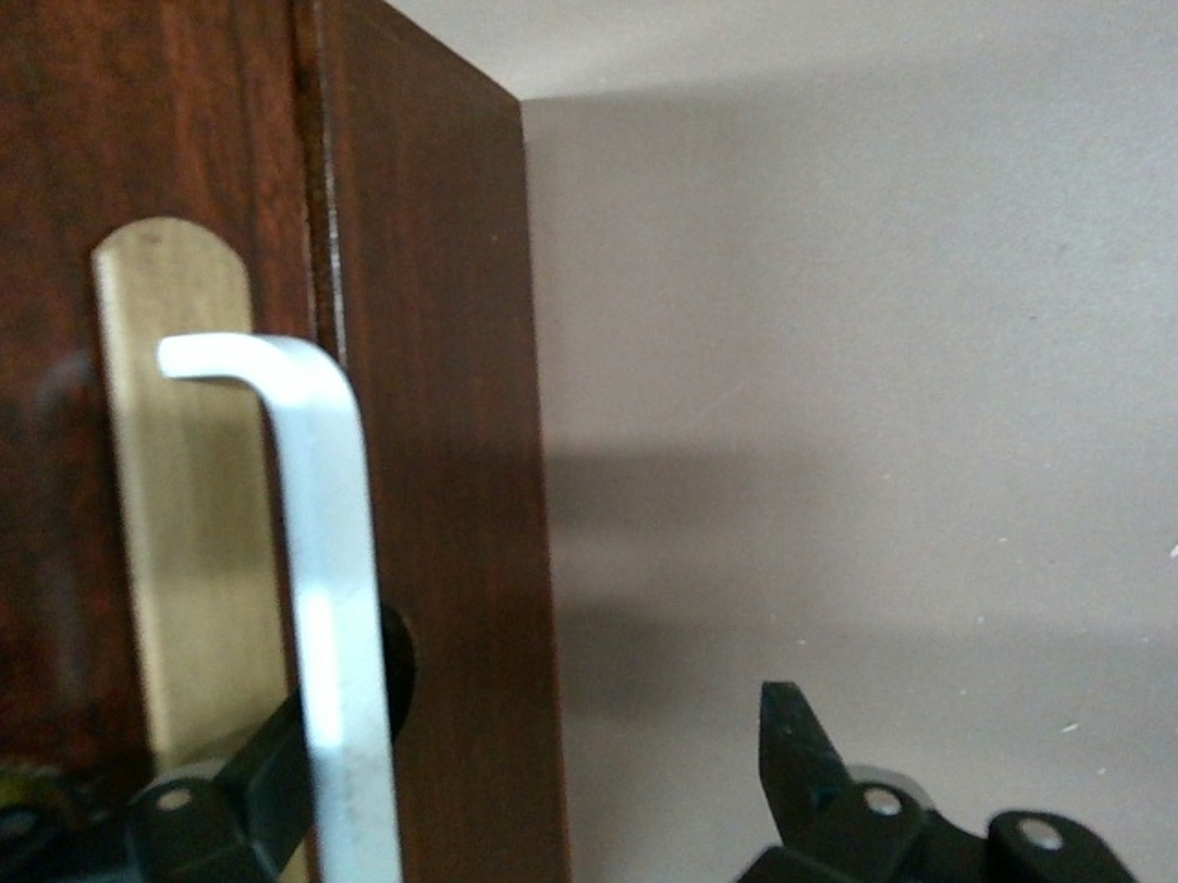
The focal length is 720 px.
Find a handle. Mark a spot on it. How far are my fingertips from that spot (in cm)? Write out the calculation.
Where the fingertips would meet: at (550, 719), depth: about 16.4 cm
Handle: at (304, 390), depth: about 11.6 cm
Forward = object depth - fingertip depth = 11.6 - 16.4 = -4.8 cm
Right of the fingertips: about -3.7 cm
Down from the fingertips: about -7.2 cm
Distance = sqrt(forward^2 + right^2 + down^2) = sqrt((-4.8)^2 + (-3.7)^2 + (-7.2)^2) = 9.4 cm
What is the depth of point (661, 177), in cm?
24.4
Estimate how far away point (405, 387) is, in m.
0.188
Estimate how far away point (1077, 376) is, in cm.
20.4
